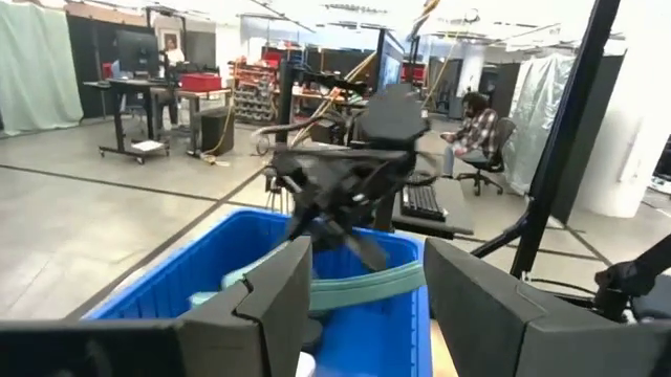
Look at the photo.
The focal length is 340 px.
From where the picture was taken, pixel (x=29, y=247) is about 2016 millimeters away.
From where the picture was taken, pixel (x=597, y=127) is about 3134 millimeters away.
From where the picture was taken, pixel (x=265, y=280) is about 74 millimeters away.
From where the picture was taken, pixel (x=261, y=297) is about 66 millimeters away.
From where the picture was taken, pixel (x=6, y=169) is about 2928 millimeters away.
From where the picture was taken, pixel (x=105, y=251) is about 2045 millimeters away.
